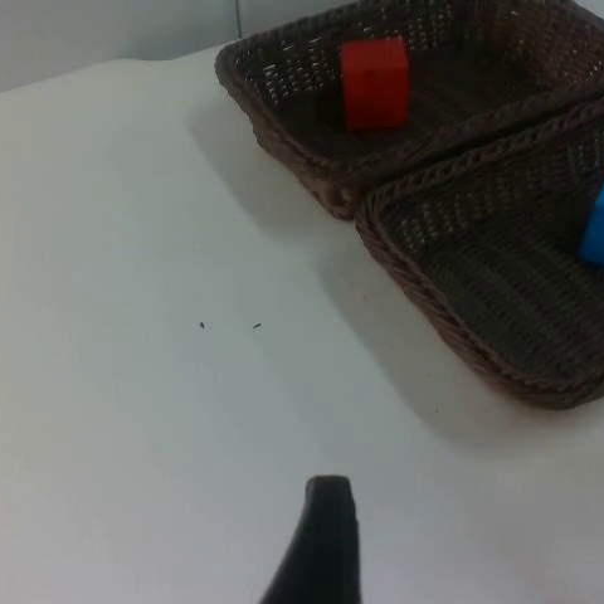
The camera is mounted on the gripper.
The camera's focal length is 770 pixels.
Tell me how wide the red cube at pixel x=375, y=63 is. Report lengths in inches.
1.9
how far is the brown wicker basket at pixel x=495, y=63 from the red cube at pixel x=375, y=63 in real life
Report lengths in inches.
5.7
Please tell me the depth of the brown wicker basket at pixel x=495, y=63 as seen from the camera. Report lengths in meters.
0.670
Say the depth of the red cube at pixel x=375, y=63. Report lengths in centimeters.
58.4
